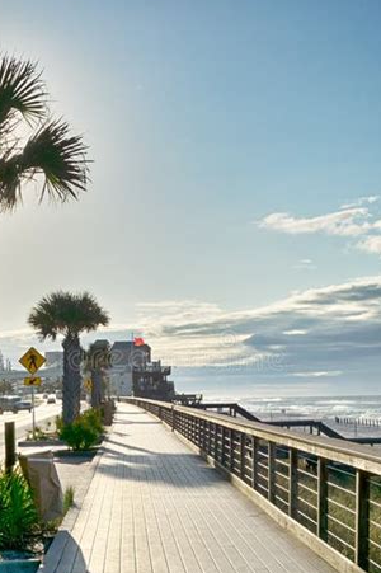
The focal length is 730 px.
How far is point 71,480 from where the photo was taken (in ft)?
49.5

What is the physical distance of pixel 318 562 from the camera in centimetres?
678

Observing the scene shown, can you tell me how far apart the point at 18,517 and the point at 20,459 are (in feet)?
4.90

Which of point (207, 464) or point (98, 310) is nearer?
point (207, 464)

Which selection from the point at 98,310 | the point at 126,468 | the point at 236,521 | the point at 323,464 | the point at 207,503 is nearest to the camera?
the point at 323,464

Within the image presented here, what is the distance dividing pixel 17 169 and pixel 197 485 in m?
6.38

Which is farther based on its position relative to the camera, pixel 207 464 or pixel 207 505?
pixel 207 464

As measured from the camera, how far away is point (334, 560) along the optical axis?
657cm

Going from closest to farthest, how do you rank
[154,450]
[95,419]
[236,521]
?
[236,521]
[154,450]
[95,419]

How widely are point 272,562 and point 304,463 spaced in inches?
859

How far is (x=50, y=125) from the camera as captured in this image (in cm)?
1061

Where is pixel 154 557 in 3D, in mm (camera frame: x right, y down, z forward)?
(-362, 2705, 7144)

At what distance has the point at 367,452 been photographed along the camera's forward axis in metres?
5.85

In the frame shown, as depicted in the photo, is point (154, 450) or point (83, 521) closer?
point (83, 521)

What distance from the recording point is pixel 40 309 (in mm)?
33547

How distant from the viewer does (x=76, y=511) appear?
10.3 m

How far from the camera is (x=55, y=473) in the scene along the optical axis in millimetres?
9703

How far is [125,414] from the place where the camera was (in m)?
52.8

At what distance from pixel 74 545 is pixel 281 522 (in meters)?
2.58

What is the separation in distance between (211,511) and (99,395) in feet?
122

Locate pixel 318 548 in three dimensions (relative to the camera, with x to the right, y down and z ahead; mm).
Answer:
(1277, 2611, 7156)

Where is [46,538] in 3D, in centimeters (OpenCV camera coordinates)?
(-170, 296, 841)

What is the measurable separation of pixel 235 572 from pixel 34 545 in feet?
9.11
